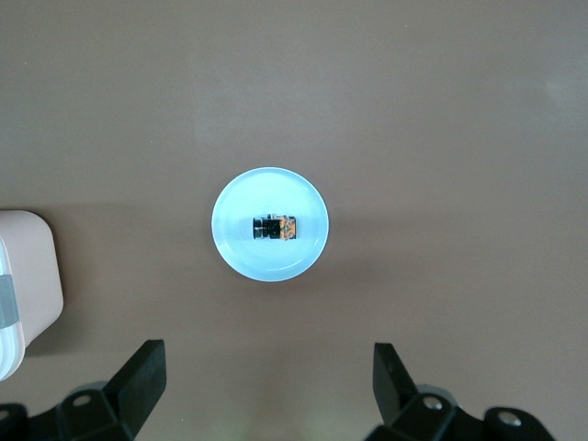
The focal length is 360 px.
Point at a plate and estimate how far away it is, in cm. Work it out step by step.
Pixel: (247, 253)
Endpoints: (211, 224), (328, 224)
Size in pixels = 328 − 211 = 117 px
Real size ≈ 18.6 cm
Distance from the camera = focal length × real size ÷ size in pixels = 360 × 18.6 ÷ 117 = 57.2 cm
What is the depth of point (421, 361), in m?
0.635
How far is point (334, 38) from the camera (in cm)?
53.5
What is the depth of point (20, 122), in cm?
54.6
